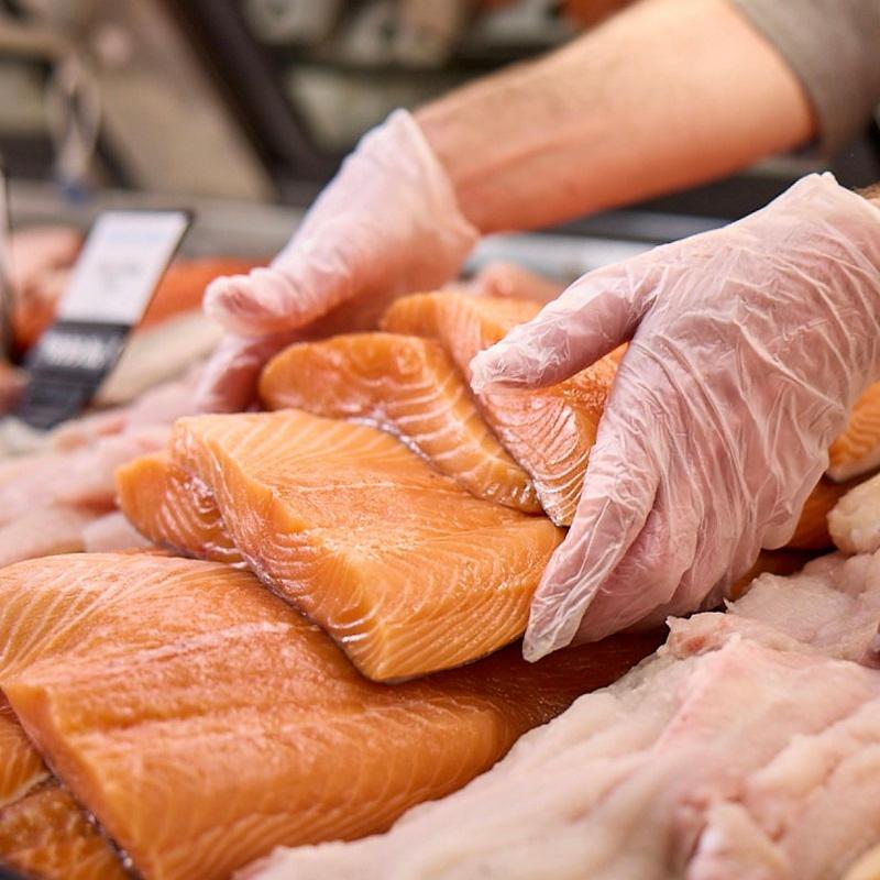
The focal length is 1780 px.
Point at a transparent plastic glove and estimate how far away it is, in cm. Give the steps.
Location: (341, 260)
Opposite edges: (198, 400), (442, 169)
Apparent size = √((442 - 198)² + (400 - 169)²) = 336 px
True size ≈ 16.7 cm
Depth = focal length · true size / apparent size = 1780 · 16.7 / 336 = 88.5 cm
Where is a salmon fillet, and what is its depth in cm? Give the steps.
Location: (370, 539)
Opposite edges: (175, 427), (525, 625)
Apparent size = √((525 - 175)² + (625 - 427)²) = 402 px
True size ≈ 15.9 cm
Depth = focal length · true size / apparent size = 1780 · 15.9 / 402 = 70.4 cm
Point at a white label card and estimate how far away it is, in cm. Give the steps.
Location: (121, 265)
Opposite edges: (74, 320), (168, 211)
Apparent size = √((168 - 74)² + (320 - 211)²) = 144 px
True size ≈ 8.5 cm
Depth = focal length · true size / apparent size = 1780 · 8.5 / 144 = 105.1 cm
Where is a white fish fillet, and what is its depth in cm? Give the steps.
Location: (160, 355)
Opposite edges: (97, 399), (211, 320)
Apparent size = √((211 - 97)² + (399 - 320)²) = 139 px
True size ≈ 9.0 cm
Depth = focal length · true size / apparent size = 1780 · 9.0 / 139 = 115.3 cm
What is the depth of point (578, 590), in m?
0.701
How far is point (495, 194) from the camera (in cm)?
98.3
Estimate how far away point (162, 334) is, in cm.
119.3
